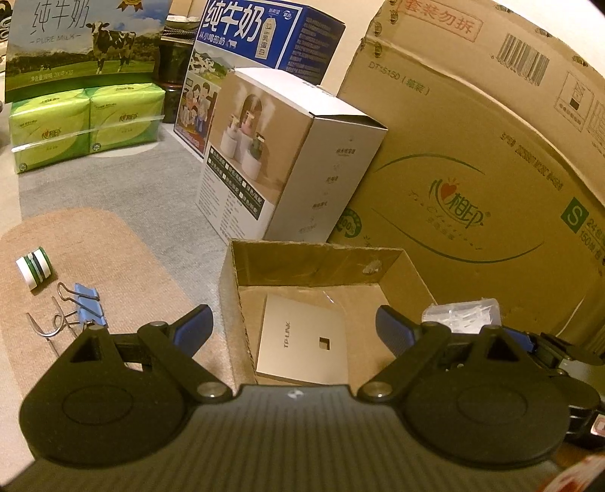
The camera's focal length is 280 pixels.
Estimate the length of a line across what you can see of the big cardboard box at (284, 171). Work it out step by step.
Actual size ≈ 18.0 cm
Endpoints: (209, 132), (346, 203)
Size in pixels = √((346 - 209)² + (203 - 132)²) = 154 px
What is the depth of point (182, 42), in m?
0.39
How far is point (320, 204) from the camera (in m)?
0.30
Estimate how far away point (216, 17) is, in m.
0.32
